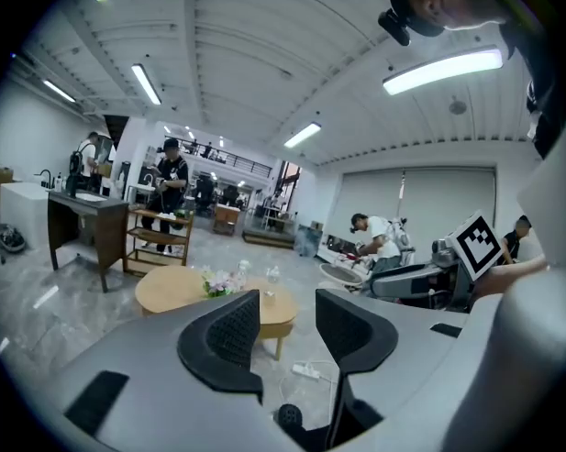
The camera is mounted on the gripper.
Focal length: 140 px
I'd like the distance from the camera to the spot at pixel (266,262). Approx. 256.9 cm
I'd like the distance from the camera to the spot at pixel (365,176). Approx. 294.8 cm
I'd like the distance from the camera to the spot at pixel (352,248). Approx. 301.7 cm
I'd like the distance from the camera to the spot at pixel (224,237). Approx. 325.2 cm
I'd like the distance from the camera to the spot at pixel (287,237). Approx. 418.6 cm
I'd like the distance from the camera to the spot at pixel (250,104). Approx. 205.7 cm
